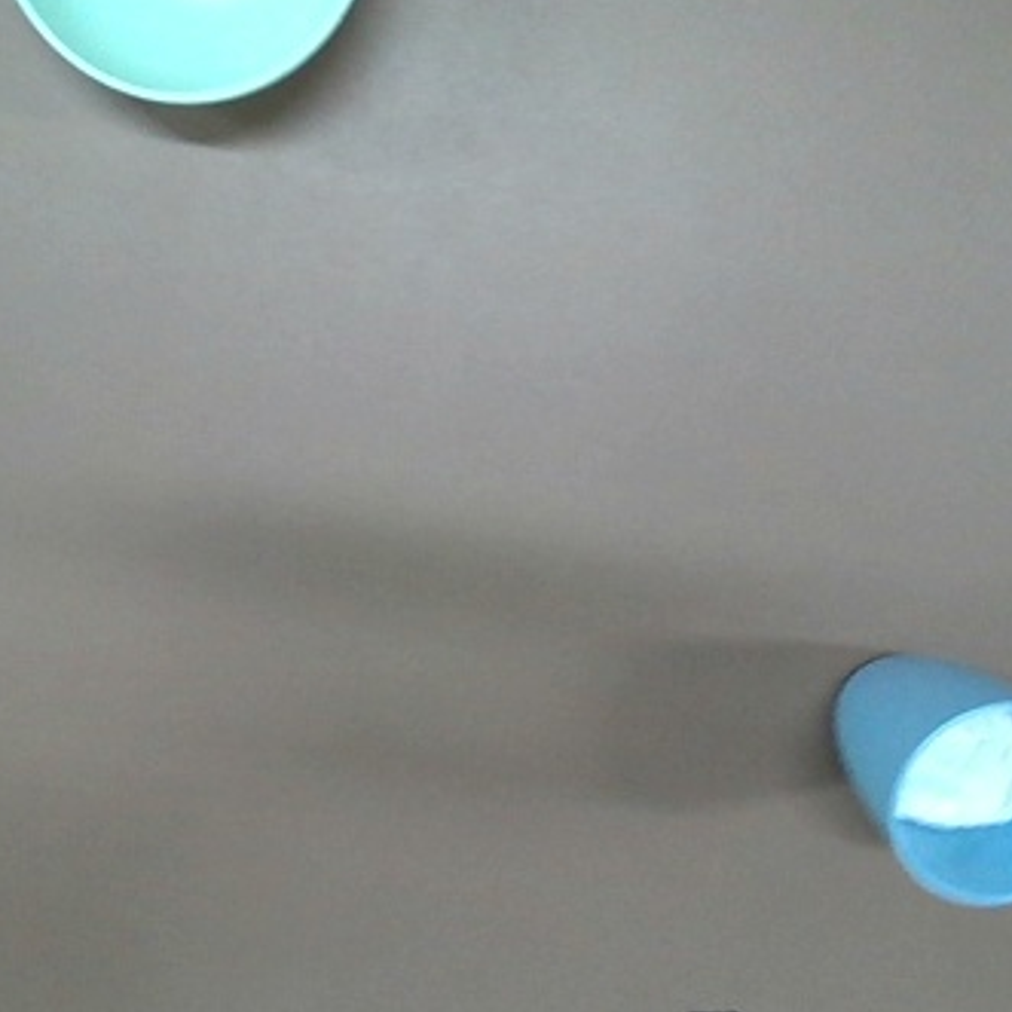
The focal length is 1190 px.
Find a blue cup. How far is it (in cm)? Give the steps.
Pixel: (897, 701)
Edges: (914, 876), (1010, 684)
Size in pixels = √((1010 - 914)² + (876 - 684)²) = 215 px
Actual size ≈ 7.9 cm
Distance = focal length · actual size / size in pixels = 1190 · 7.9 / 215 = 43.7 cm
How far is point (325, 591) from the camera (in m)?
0.517
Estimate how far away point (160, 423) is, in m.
0.500
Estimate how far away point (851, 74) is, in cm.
46.6
